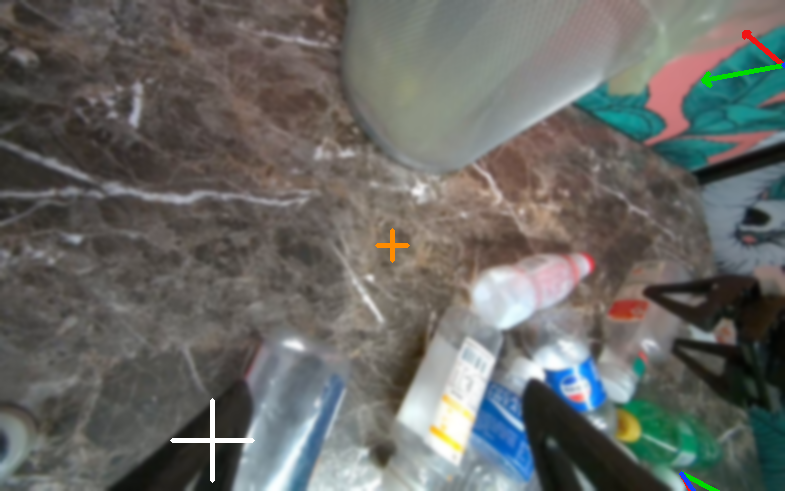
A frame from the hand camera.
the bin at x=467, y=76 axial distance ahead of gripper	15.6 cm.
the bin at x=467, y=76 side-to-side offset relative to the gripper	Right: 6.1 cm.
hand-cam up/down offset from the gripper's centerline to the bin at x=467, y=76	Up: 9.5 cm.
